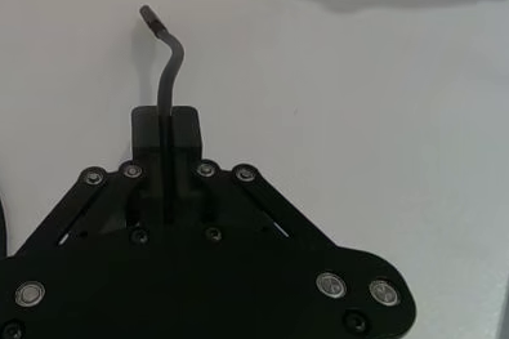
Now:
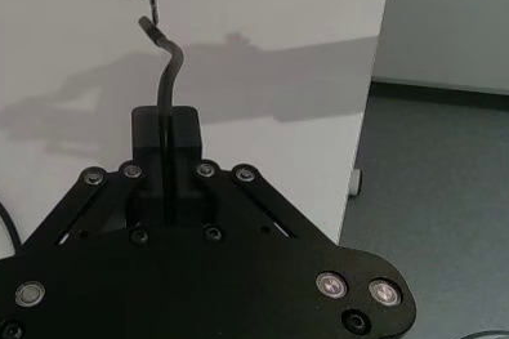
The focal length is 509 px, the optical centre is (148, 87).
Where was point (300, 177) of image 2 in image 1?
[458, 151]
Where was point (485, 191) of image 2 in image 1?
out of view
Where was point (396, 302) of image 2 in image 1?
on the gripper
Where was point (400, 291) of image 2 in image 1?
on the gripper
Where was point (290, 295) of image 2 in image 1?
on the gripper
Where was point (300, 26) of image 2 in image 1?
out of view
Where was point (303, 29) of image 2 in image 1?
out of view
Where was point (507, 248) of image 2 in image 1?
out of view
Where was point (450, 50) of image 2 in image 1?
out of view
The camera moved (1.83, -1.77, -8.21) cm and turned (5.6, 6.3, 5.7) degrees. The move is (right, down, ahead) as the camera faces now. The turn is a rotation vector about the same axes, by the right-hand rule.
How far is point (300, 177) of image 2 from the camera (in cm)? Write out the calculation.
In image 1: (458, 151)
Lens distortion: small
Corrected for the turn = (458, 151) rotated by (-5.6, -6.3, -5.7) degrees = (396, 170)
Shift in x = 396 - 300 = 96 px
Pixels from centre = 396 - 148 = 248 px
Depth = (focal length * move right - pixels from centre * move ahead) / shift = (509 * 1.83 - 248 * (-8.21)) / 96 = (931.47 - (-2036.08)) / 96 = 2967.55 / 96 = 30.9 cm
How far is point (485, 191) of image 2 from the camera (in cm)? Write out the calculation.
In image 1: out of view, so can't triangulate
Estimated depth ≈ 102.0 cm
